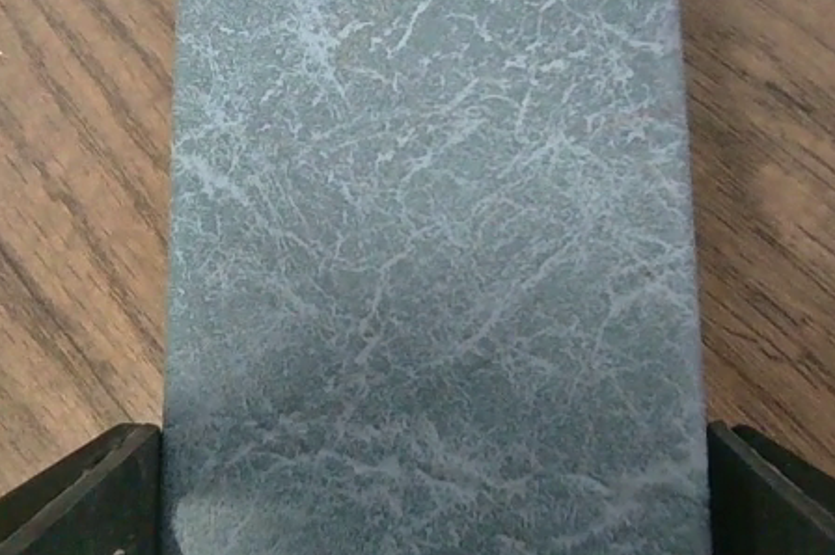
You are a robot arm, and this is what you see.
[INFO] claw tip to the grey case at (435,447) distance: 1.6 cm
